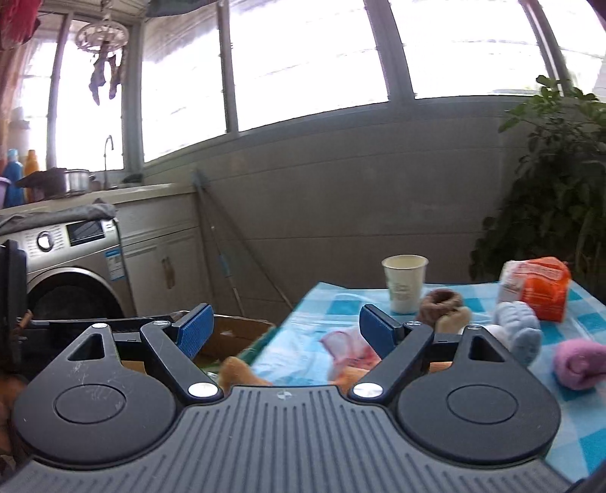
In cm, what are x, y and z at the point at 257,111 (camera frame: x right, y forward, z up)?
(-15.5, 116.3, 59.0)

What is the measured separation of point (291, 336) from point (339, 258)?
73.5cm

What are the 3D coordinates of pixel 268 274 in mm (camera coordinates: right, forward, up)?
(-107, 1269, -139)

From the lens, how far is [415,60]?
0.832m

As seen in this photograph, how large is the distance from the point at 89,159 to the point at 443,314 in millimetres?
1750

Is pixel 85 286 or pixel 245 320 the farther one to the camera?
pixel 85 286

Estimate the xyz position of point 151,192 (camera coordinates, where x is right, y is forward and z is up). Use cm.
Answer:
(-61.1, 110.4, 22.2)

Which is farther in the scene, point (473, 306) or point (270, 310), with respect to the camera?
point (270, 310)

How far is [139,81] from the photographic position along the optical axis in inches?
56.02

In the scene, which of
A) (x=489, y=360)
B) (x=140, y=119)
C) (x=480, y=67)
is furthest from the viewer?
(x=140, y=119)

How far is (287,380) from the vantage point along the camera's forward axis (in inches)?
12.04

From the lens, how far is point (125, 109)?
4.830 ft

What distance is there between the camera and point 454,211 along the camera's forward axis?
0.879 meters

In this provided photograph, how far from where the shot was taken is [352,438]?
0.043 m

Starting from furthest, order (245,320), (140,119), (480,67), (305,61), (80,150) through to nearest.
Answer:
(140,119) > (80,150) > (305,61) > (480,67) > (245,320)

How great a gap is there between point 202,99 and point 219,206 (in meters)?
0.574

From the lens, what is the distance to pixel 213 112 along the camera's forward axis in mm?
1254

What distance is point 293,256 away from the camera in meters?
1.203

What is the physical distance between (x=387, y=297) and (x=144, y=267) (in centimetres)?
96.5

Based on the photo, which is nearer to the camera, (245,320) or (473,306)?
(473,306)

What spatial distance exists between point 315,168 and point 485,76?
0.791 meters

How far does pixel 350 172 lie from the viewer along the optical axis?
1.025 meters

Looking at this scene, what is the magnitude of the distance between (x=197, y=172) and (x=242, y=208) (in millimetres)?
328
